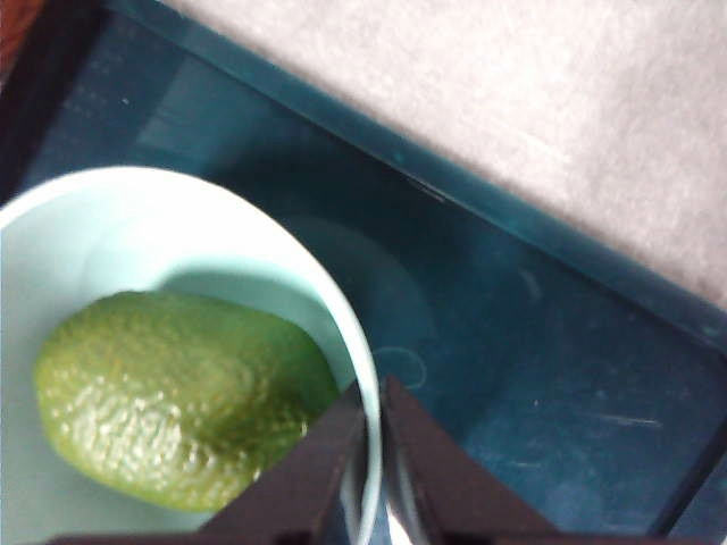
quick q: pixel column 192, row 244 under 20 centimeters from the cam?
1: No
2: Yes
2: Yes

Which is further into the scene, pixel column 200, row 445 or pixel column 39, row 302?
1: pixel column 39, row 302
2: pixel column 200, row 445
1: pixel column 39, row 302

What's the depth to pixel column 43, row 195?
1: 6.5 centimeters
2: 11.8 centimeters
2: 11.8 centimeters

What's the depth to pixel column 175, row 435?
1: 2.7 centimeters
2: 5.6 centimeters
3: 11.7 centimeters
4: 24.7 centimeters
3: 11.7 centimeters

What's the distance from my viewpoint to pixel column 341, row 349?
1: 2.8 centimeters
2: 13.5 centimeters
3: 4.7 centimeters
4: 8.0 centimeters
2: 13.5 centimeters

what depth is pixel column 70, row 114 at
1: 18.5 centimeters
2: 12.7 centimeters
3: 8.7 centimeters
1: 18.5 centimeters

